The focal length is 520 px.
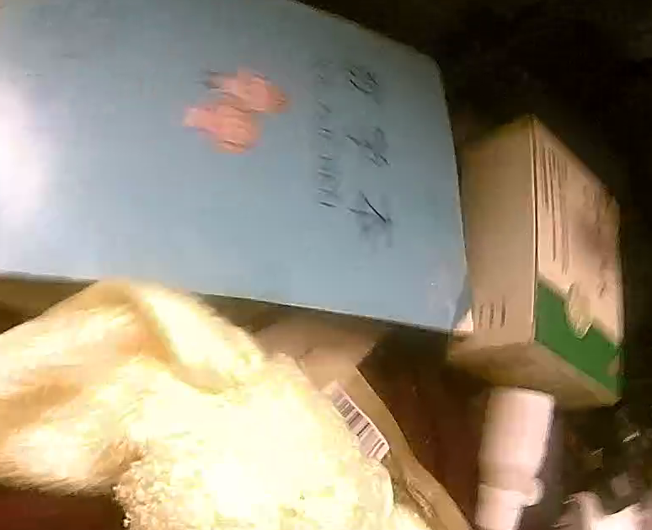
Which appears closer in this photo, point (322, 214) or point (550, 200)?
point (322, 214)

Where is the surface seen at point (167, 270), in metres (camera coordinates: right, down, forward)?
(-0.037, 0.000, 0.120)

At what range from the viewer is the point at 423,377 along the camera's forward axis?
0.18 m

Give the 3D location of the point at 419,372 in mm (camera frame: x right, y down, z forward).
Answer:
(34, 38, 185)

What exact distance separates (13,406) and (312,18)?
0.525 feet

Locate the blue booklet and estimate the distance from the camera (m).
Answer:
(200, 125), 0.138 m

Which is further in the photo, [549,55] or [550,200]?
[549,55]

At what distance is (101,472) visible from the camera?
93 mm

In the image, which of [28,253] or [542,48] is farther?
[542,48]

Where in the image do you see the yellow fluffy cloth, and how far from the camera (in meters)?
(184, 446), 0.090 meters

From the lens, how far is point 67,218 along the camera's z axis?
11.1 cm

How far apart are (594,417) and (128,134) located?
20.3cm

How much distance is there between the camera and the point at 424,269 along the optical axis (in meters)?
0.17

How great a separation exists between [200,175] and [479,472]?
142 millimetres

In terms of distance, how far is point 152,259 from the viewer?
11.9 centimetres

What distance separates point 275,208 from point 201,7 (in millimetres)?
75

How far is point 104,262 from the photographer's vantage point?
0.11 meters

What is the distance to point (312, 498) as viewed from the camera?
87 millimetres

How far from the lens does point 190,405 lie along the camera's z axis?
95mm
